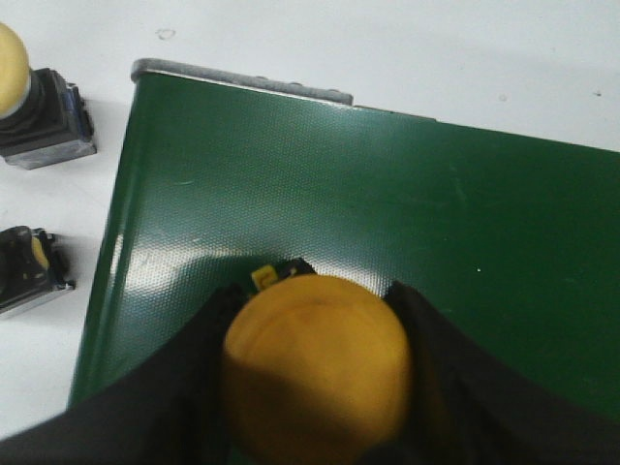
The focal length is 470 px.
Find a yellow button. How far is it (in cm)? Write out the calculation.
Location: (14, 57)
Edges: (14, 32), (14, 110)
Apparent span = 110 − 32 = 78 px
Real span ≈ 2.6 cm
Depth = focal length × real span / apparent span = 470 × 2.6 / 78 = 15.7 cm
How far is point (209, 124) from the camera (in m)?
0.17
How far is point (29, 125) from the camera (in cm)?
18.7
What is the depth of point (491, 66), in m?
0.26
